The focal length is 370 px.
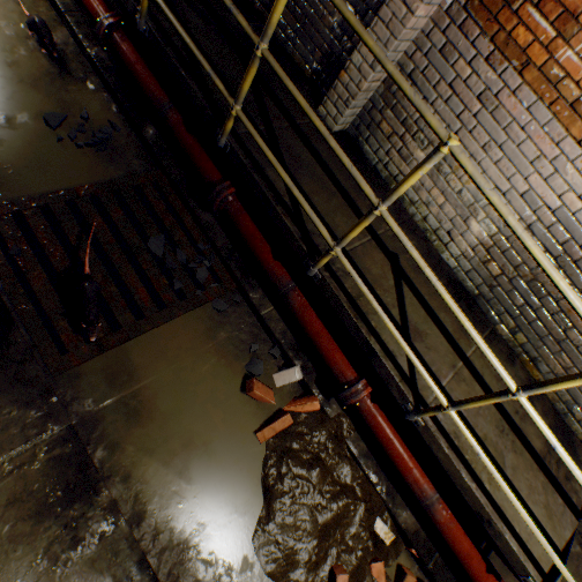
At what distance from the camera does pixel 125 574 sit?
6.99 ft

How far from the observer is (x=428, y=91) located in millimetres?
3043

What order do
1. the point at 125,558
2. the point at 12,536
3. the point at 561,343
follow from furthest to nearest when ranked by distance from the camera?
the point at 561,343, the point at 125,558, the point at 12,536

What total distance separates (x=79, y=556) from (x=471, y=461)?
2.55 m

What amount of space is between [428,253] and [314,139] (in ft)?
4.88

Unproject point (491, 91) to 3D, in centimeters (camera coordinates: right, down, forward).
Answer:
(146, -146, 275)

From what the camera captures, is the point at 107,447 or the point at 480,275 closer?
the point at 107,447

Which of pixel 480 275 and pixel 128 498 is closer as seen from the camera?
pixel 128 498

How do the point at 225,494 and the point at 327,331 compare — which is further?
the point at 327,331

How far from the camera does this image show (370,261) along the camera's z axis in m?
3.02

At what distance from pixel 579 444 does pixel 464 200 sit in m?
2.34

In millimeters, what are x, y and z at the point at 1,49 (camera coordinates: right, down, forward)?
(-2713, -2263, 3395)

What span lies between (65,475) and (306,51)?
160 inches

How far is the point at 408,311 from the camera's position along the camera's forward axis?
9.77 feet

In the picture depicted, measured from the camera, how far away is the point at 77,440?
2.30 meters

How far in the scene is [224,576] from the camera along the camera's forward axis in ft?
8.10

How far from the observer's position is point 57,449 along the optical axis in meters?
2.22

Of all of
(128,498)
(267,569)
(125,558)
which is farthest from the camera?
(267,569)

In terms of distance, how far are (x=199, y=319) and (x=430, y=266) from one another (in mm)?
2116

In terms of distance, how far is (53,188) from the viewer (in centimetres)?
306

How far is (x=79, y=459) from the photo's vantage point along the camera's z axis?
2.26 metres

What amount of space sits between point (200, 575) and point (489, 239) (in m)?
3.32

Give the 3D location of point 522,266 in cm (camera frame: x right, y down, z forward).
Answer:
(188, -20, 307)
